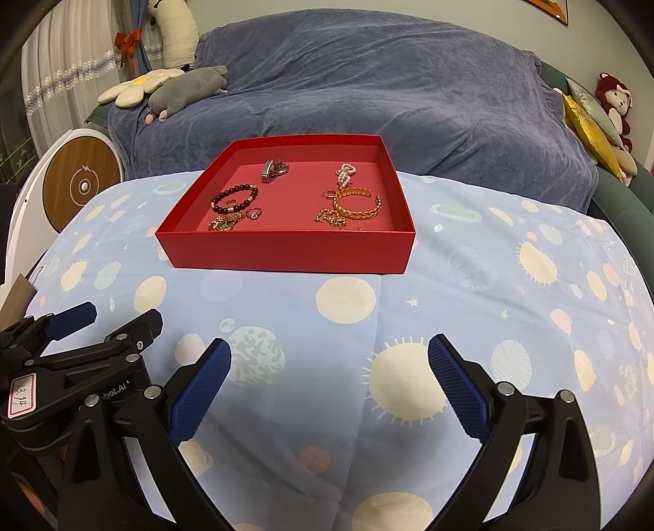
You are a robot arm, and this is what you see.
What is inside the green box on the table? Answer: The box is red; it holds jewelry.
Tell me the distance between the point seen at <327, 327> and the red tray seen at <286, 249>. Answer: 7.3 centimeters
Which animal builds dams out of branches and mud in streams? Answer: Beavers build dams out of branches and mud.
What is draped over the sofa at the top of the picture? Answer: A grayish-blue blanket.
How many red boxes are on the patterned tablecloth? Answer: There is one red box.
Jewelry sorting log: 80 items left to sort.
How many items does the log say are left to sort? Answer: There are 80 items left to sort.
